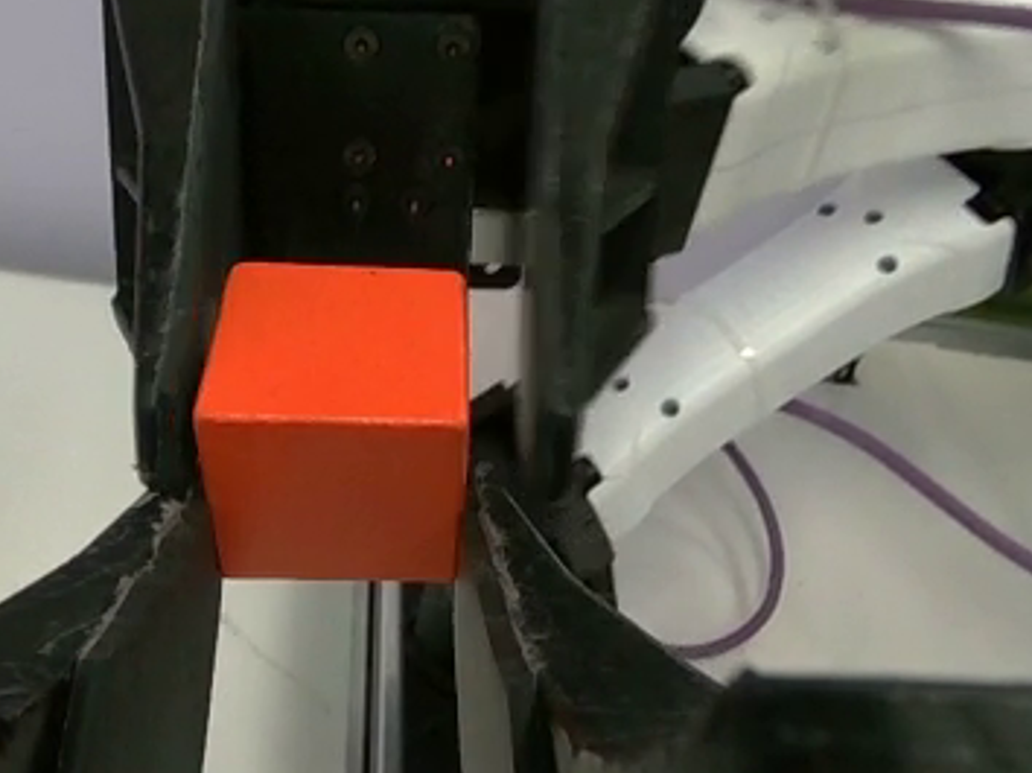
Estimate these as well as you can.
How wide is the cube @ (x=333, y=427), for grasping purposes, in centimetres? Close to 3.0 cm.
